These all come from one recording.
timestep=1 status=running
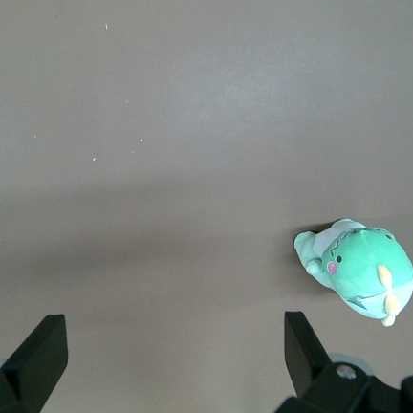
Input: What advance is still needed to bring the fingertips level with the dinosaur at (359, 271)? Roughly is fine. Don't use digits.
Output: Ten inches
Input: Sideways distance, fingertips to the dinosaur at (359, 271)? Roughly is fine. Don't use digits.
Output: Right eight inches
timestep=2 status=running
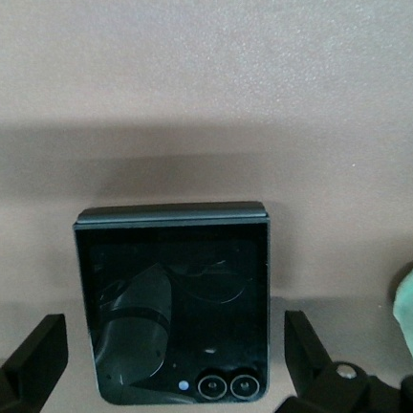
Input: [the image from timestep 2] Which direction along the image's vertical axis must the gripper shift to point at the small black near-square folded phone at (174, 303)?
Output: Up
